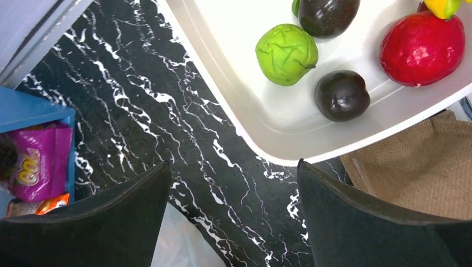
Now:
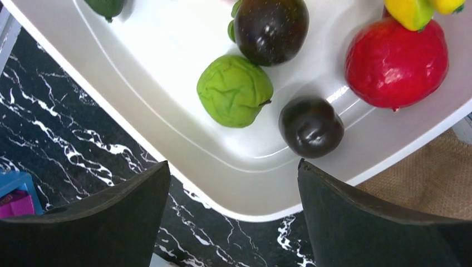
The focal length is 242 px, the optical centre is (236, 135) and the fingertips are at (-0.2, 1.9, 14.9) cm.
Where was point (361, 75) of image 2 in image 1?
[394, 51]
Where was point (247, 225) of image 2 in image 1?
[263, 188]
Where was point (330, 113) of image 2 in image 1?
[362, 83]
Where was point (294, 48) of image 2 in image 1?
[344, 23]
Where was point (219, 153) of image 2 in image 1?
[255, 108]
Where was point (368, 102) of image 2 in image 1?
[394, 78]
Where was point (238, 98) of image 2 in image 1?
[294, 53]
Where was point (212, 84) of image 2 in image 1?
[274, 40]
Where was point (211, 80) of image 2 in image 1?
[273, 37]
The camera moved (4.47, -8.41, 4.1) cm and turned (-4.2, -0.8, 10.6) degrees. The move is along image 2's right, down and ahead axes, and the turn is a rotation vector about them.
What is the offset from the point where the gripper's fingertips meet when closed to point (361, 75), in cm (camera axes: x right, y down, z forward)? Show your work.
Match in image 1: (394, 51)
Lens distortion: small
Without the rotation = (394, 51) rotated by (4.2, 0.8, -10.6) degrees = (384, 0)
Parallax in y = 0 - 75 = -75 px
Pixels from centre = 0 - 135 = -135 px
Depth = (focal length * move down - pixels from centre * move ahead) / parallax = (242 * (-8.41) - (-135) * 4.1) / (-75) = (-2035.22 - (-553.5)) / (-75) = -1481.72 / (-75) = 19.8 cm
Right of the camera = (x - centre x) * depth / focal length = (361 - 236) * 19.8 / 242 = 10.2 cm
Down from the camera = (y - centre y) * depth / focal length = (75 - 135) * 19.8 / 242 = -4.9 cm
Offset = (right, down, depth) - fingertips = (10.2, -4.9, 19.8) - (-0.2, 1.9, 14.9) = (10.4, -6.8, 4.9) cm
Would the fingertips close on that exact spot? no
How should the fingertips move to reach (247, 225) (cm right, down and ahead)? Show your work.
Match in image 1: (263, 188)
Lens distortion: small
Without the rotation = (263, 188) rotated by (4.2, 0.8, -10.6) degrees = (274, 164)
Parallax in y = 164 - 225 = -61 px
Pixels from centre = 164 - 135 = 29 px
Depth = (focal length * move down - pixels from centre * move ahead) / parallax = (242 * (-8.41) - 29 * 4.1) / (-61) = (-2035.22 - 118.9) / (-61) = -2154.12 / (-61) = 35.3 cm
Right of the camera = (x - centre x) * depth / focal length = (247 - 236) * 35.3 / 242 = 1.6 cm
Down from the camera = (y - centre y) * depth / focal length = (225 - 135) * 35.3 / 242 = 13.1 cm
Offset = (right, down, depth) - fingertips = (1.6, 13.1, 35.3) - (-0.2, 1.9, 14.9) = (1.8, 11.2, 20.4) cm
Would the fingertips close on that exact spot? no
